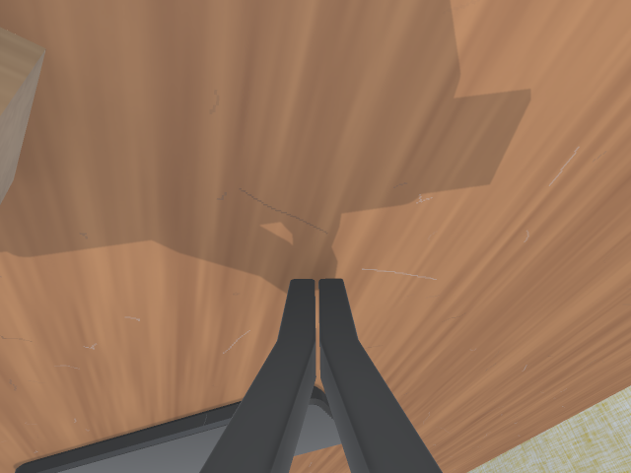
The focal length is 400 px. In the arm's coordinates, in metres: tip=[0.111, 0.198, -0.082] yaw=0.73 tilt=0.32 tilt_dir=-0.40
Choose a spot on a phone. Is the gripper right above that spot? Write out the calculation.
Phone: pixel (178, 443)
Where the gripper would land: (313, 280)
Error right in the image ≈ -0.063 m
Error up in the image ≈ -0.098 m
Image right, in the arm's axes = (cos(yaw), sin(yaw)) = (cos(0.73), sin(0.73)) = (0.745, 0.667)
Image up, in the arm's axes = (-sin(yaw), cos(yaw)) = (-0.667, 0.745)
Move = error right * image right + error up * image up = -0.063 * (0.745, 0.667) + (-0.098) * (-0.667, 0.745) = (0.018, -0.115) m
Goal = tip + move = (0.111, 0.198) + (0.018, -0.115) = (0.129, 0.083) m
Length of the move = sqrt(0.018^2 + (-0.115)^2) = 0.116 m
Lined up (within 0.02 m)? 0.116 >= 0.02, so no
